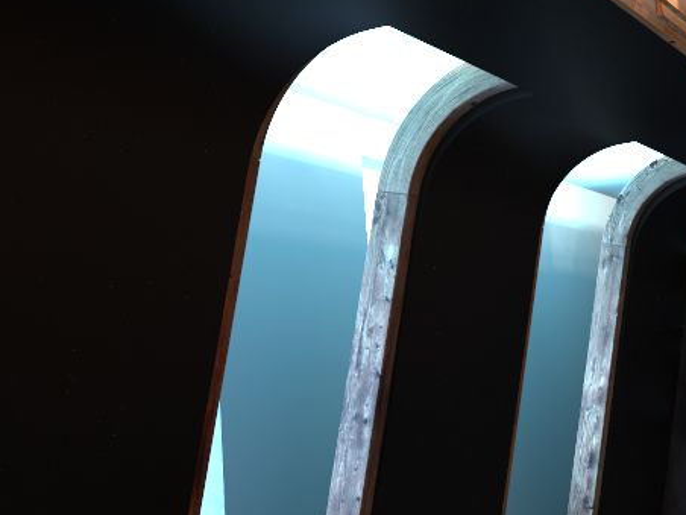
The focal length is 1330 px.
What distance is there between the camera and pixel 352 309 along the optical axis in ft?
27.1

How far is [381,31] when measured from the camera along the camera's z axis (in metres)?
6.84

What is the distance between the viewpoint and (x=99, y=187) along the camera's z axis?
4.55 metres

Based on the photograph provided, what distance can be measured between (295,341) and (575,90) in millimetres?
2324

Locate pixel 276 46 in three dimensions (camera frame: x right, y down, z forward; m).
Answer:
(-0.25, -0.78, 4.94)

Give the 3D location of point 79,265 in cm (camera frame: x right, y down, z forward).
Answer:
(-85, 1, 453)

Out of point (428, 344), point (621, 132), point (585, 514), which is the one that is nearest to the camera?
point (428, 344)

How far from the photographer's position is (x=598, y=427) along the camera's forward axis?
931 cm

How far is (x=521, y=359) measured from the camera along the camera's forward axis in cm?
783

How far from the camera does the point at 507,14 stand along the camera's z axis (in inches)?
194

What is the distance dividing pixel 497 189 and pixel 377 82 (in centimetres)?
116

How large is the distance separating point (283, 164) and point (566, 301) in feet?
14.5

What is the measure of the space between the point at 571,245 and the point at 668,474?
2.18 m

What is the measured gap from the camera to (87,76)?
4378 millimetres

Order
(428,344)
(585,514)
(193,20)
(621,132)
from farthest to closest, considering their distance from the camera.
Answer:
(585,514) → (621,132) → (428,344) → (193,20)

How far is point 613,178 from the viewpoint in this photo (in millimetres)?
11897

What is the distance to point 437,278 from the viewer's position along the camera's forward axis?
6.77 metres

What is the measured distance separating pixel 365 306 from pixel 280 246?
124 cm

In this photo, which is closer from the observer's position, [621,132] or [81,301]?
[81,301]

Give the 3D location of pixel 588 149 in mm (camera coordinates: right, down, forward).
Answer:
(1405, -609, 7574)

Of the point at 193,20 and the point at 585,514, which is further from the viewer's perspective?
the point at 585,514

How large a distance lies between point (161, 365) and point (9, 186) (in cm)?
104
